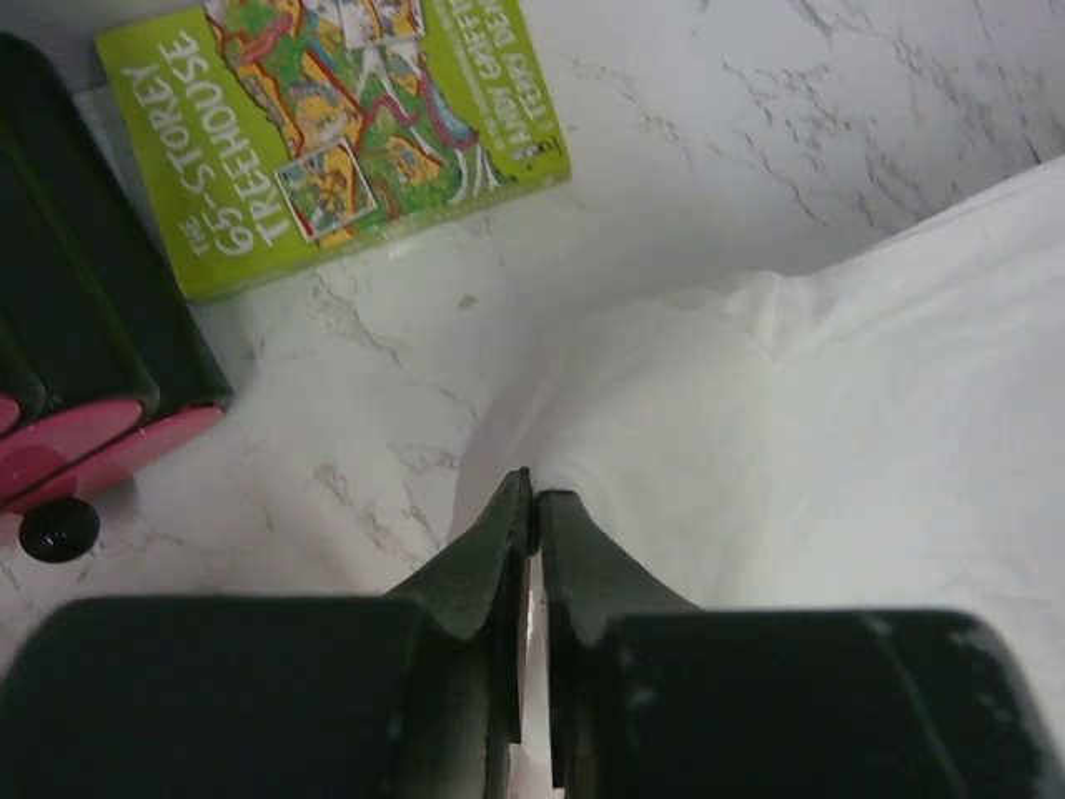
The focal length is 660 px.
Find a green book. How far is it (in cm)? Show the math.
Position in the image: (312, 132)
Edges: (141, 172), (530, 42)
Apparent size = √((530 − 141)² + (172 − 42)²) = 410 px
True size ≈ 19.5 cm
Depth = focal length × true size / apparent size = 660 × 19.5 / 410 = 31.4 cm
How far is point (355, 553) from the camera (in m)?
0.328
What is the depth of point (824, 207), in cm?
32.6
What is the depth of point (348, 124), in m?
0.308
